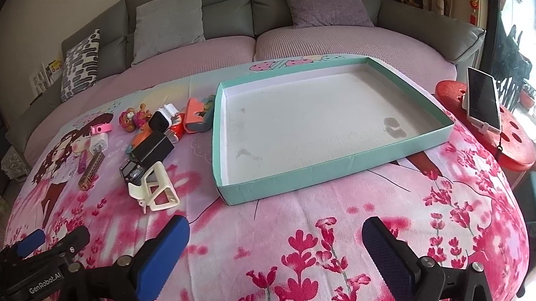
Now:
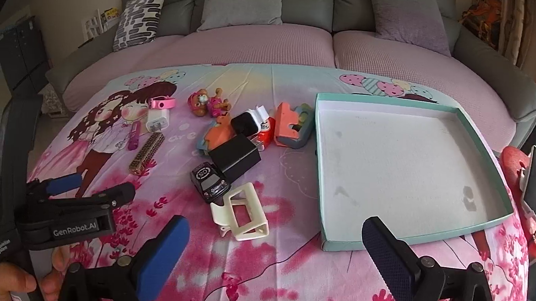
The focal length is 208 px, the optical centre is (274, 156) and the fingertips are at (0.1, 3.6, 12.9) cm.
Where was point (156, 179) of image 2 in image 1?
[99, 187]
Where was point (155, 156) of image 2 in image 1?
[98, 172]
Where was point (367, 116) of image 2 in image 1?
[271, 89]
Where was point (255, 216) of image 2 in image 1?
[160, 184]
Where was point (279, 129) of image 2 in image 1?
[187, 118]
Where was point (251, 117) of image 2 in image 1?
[162, 115]
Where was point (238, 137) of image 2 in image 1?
[153, 133]
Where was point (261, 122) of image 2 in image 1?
[171, 117]
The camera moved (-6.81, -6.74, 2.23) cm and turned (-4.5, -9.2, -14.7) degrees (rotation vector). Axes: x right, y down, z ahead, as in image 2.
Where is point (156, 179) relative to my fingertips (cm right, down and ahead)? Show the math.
Same point in image 1: (99, 187)
Lens distortion: too large to triangulate
Estimated depth ≈ 24.8 cm
Right of the camera ≈ -15.8 cm
Down from the camera ≈ 3.1 cm
From the fingertips = (right, down, depth) − fingertips = (-15.8, 3.1, 24.8) − (0.1, 3.6, 12.9) = (-15.9, -0.5, 11.9) cm
Between the fingers? no
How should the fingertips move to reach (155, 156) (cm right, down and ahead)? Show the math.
Same point in image 1: (98, 172)
Lens distortion: too large to triangulate
Estimated depth ≈ 27.9 cm
Right of the camera ≈ -18.0 cm
Down from the camera ≈ 0.1 cm
From the fingertips = (right, down, depth) − fingertips = (-18.0, 0.1, 27.9) − (0.1, 3.6, 12.9) = (-18.1, -3.5, 15.0) cm
Between the fingers? no
